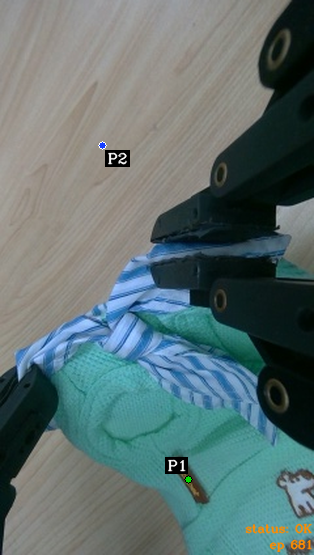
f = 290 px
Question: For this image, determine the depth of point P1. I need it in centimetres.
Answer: 11.7cm

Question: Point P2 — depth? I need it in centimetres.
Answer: 20.4cm

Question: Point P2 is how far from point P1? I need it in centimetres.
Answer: 20.7cm

